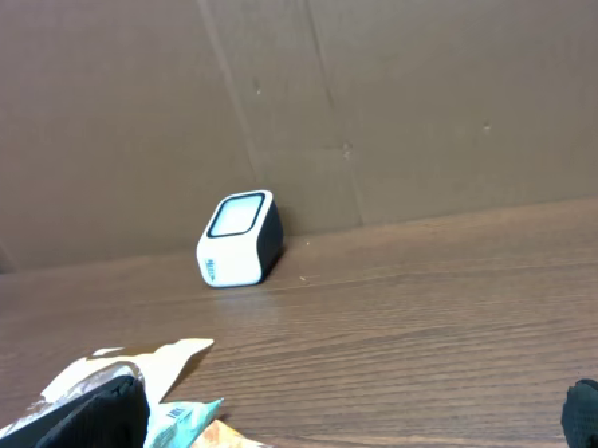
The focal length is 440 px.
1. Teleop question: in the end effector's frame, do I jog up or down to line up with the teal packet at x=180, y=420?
Down.
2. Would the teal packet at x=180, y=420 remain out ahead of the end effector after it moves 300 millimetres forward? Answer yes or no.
No.
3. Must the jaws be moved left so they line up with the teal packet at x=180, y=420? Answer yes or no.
Yes.
